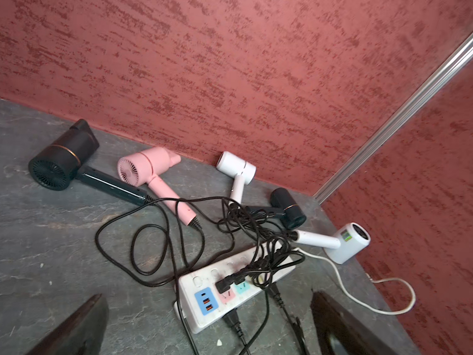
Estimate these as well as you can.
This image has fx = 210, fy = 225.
**Question:** Give the two-axis move, ignoring depth, that centers the gripper on the power strip.
**Answer:** left 0.5 cm, down 22.5 cm

**Question:** How much approach distance remains between the fingertips and the power strip?
**Answer:** approx. 15.5 cm

